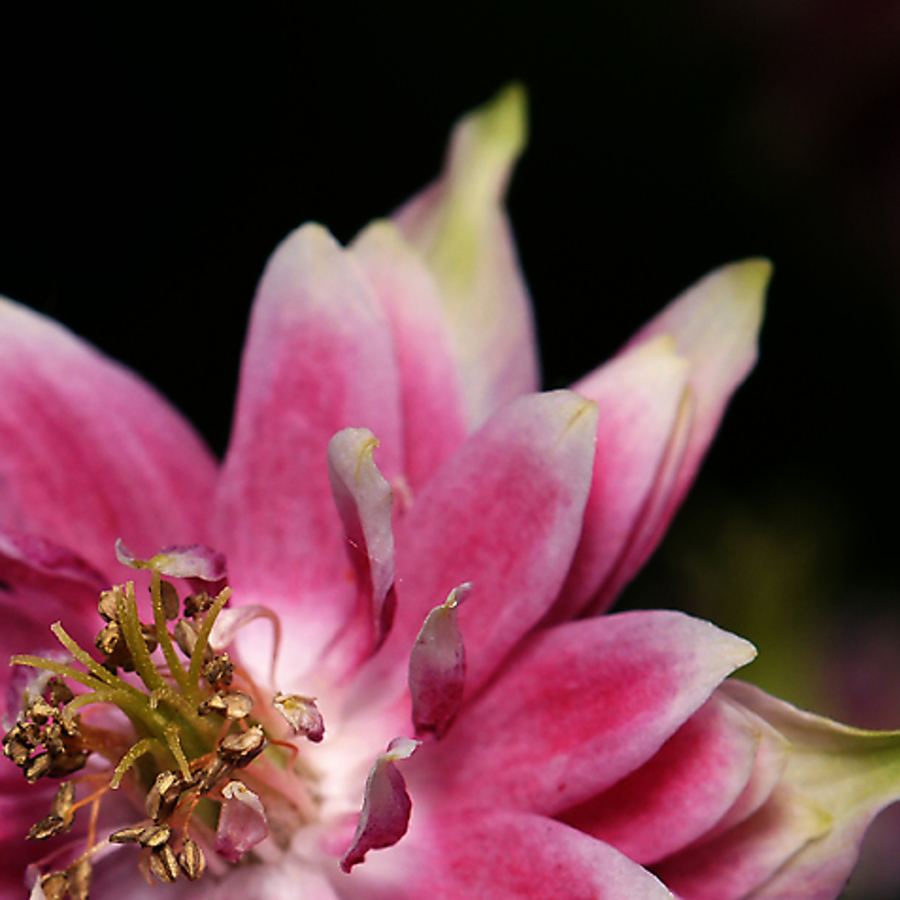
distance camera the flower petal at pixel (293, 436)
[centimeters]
9.5cm

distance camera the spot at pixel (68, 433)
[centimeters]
9.6cm

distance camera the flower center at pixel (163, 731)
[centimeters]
9.6cm

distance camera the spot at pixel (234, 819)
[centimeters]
9.6cm

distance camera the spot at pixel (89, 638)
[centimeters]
9.7cm

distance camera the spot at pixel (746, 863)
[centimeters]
9.1cm

